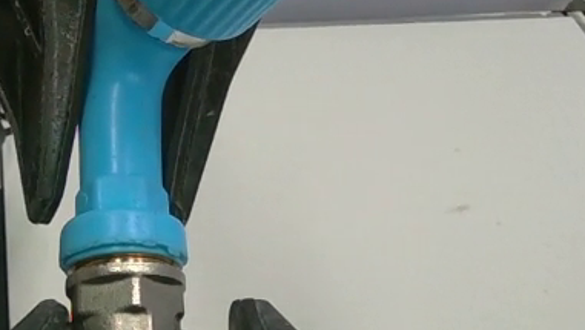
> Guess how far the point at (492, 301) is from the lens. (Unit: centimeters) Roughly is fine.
62 centimeters.
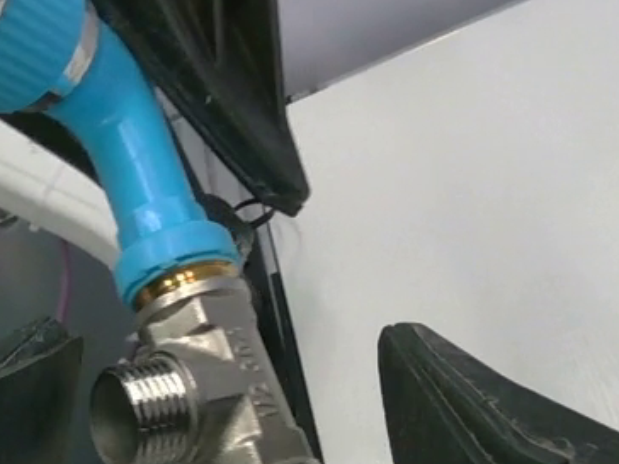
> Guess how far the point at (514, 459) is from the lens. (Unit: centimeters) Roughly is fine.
8 centimeters.
